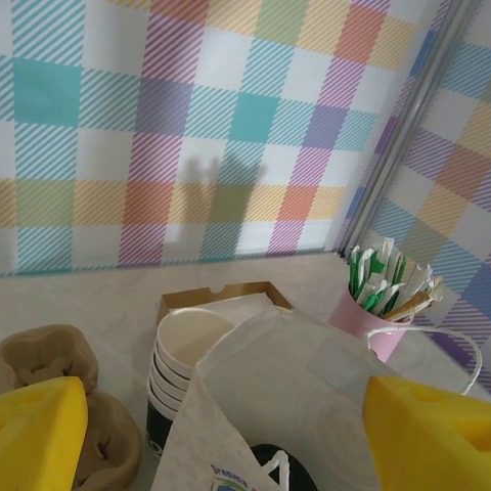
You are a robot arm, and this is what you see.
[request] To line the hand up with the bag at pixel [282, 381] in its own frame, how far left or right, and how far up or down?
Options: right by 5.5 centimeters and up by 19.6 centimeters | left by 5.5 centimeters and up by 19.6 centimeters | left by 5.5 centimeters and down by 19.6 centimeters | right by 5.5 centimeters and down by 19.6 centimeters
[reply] right by 5.5 centimeters and down by 19.6 centimeters
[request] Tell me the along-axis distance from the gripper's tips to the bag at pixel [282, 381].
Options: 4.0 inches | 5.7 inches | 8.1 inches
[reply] 8.1 inches
